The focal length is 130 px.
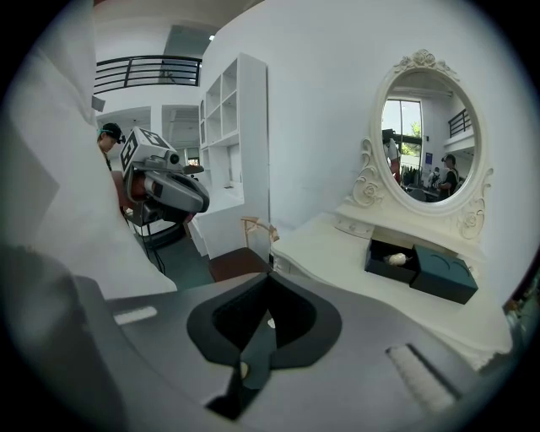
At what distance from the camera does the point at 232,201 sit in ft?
3.36

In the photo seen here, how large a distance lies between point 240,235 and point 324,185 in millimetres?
736

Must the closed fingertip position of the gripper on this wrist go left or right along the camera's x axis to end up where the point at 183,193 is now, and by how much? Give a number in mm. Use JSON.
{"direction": "left", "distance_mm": 108}

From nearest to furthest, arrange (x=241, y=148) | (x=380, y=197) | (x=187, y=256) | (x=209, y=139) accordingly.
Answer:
1. (x=380, y=197)
2. (x=241, y=148)
3. (x=209, y=139)
4. (x=187, y=256)

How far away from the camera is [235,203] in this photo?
3.153 feet

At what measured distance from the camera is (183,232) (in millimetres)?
1904

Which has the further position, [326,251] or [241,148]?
[241,148]

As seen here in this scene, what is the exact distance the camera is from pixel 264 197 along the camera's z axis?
110.8 cm

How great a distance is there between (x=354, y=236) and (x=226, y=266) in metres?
0.81

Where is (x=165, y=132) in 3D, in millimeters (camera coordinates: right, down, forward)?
(-2742, -2144, 2445)

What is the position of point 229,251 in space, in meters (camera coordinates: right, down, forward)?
(-0.326, 0.311, 0.983)

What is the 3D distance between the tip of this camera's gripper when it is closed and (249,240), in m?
0.97

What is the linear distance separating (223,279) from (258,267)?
0.820ft

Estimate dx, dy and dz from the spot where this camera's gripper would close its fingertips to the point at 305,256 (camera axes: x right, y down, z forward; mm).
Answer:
(129, 96, 310)

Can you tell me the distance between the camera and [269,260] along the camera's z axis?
1.42 m

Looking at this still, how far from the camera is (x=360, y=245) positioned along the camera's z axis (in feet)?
1.44

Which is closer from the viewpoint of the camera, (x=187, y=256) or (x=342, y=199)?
(x=342, y=199)

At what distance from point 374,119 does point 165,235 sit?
8.554 ft

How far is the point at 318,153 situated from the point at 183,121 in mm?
3513

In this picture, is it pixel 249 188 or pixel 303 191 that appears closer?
pixel 303 191

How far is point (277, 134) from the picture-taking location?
2.864 feet

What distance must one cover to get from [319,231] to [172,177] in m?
0.56

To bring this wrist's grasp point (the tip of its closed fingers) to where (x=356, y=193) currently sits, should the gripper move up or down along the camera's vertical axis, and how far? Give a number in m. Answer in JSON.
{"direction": "up", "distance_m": 0.151}

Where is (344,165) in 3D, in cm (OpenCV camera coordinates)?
(39.7, -25.5, 60.0)

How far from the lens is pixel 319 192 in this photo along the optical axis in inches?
30.04

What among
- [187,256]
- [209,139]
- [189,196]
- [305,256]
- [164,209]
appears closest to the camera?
[189,196]

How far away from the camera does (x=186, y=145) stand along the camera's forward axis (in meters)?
2.95
